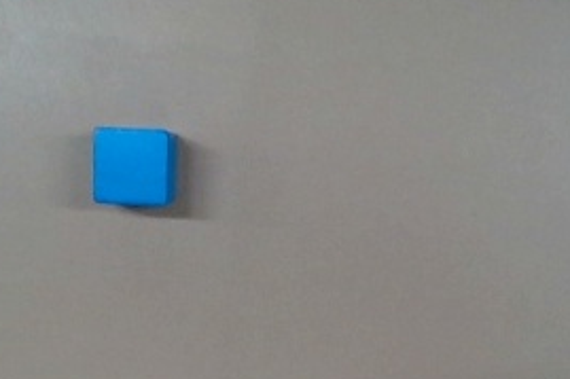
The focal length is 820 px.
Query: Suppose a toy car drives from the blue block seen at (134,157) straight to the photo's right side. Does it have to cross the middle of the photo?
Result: yes
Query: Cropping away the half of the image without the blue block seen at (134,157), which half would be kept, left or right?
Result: left
